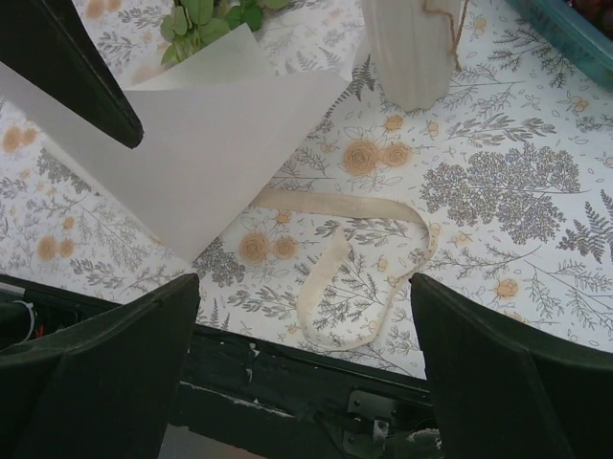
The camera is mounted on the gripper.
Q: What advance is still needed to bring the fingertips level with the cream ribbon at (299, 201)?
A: Still 24.8 centimeters.
